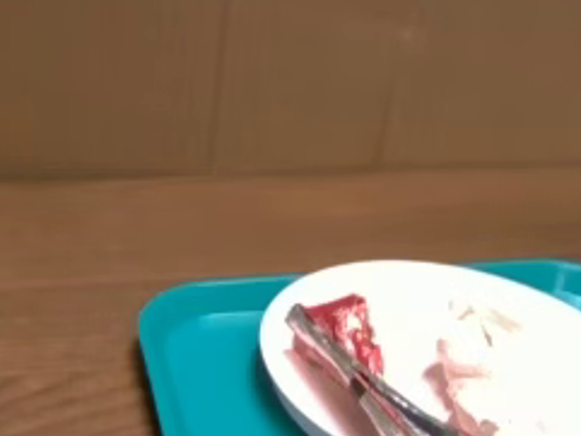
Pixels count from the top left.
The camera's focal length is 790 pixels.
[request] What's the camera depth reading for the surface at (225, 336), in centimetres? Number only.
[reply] 42.6
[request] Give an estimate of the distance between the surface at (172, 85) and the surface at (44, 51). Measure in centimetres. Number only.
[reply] 9.8
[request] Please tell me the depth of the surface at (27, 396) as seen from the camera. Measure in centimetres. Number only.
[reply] 36.2
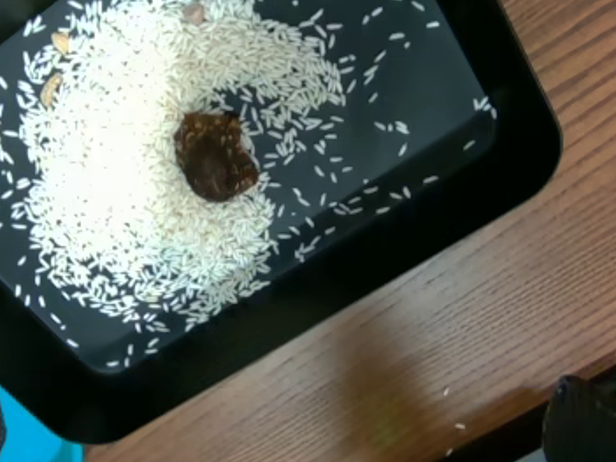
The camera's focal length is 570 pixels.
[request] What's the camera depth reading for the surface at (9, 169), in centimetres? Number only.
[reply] 25.6
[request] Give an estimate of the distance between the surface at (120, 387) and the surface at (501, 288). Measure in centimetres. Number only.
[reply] 21.6
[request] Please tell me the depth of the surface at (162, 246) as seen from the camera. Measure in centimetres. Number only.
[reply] 28.2
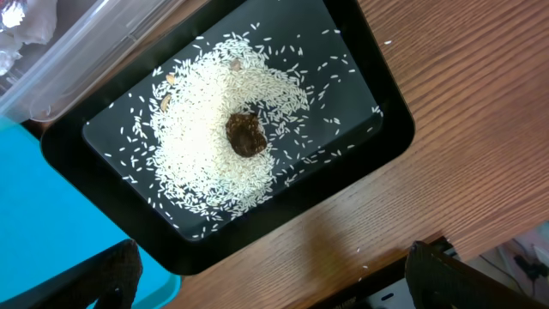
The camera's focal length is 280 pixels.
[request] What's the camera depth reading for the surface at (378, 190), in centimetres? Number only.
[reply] 30.9
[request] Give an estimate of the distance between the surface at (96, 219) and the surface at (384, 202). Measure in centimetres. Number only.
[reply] 31.7
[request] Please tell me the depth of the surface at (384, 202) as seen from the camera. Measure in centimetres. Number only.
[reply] 31.6
